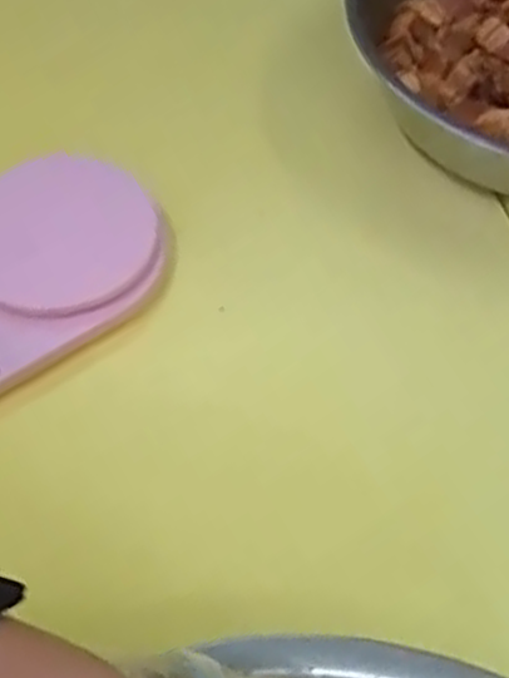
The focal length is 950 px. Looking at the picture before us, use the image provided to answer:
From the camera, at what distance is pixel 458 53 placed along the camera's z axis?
0.752m

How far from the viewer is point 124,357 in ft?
2.093

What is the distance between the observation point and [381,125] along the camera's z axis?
2.390 ft

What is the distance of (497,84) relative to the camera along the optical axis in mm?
727

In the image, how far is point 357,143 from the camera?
0.732 meters

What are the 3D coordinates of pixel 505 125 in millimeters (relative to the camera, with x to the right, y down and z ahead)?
(186, -158, 708)

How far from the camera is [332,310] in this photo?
66.8 cm

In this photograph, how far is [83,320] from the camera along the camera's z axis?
25.11 inches

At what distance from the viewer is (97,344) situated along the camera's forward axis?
2.097ft

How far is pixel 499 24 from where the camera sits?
76.0cm
